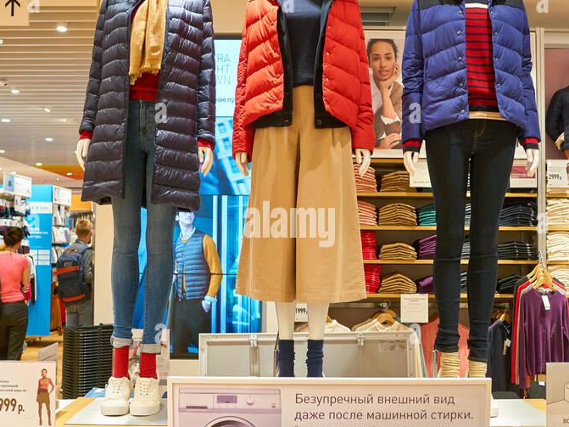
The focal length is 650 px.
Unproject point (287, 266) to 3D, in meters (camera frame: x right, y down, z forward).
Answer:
(0.01, 0.19, 2.30)

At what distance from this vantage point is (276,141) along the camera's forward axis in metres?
2.33

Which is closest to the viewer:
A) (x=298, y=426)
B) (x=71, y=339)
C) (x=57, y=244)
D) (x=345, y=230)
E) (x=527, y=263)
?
(x=298, y=426)

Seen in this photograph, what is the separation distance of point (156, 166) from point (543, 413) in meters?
1.68

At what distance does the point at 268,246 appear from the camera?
2289 millimetres

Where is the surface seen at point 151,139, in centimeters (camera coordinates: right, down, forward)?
(-49, -27, 242)

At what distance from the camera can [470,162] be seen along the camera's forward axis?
8.17ft

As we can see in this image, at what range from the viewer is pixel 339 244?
7.47ft

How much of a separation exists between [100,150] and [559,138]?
3851mm

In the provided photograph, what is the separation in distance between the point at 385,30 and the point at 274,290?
301 centimetres

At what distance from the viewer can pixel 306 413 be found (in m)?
1.96

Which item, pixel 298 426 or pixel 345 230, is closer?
pixel 298 426

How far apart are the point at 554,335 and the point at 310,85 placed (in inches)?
108

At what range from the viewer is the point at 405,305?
14.9ft

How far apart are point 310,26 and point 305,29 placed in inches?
0.8

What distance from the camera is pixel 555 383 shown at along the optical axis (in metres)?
2.08

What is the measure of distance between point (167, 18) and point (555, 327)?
10.3 feet

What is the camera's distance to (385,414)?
1.95 metres

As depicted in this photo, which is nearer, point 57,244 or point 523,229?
point 523,229

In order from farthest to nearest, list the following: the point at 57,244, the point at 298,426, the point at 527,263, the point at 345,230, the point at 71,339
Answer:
the point at 57,244 > the point at 527,263 > the point at 71,339 > the point at 345,230 > the point at 298,426

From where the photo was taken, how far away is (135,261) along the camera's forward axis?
2489 millimetres

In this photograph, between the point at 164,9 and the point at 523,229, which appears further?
the point at 523,229

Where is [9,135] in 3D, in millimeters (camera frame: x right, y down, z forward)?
(-4071, -1139, 9807)
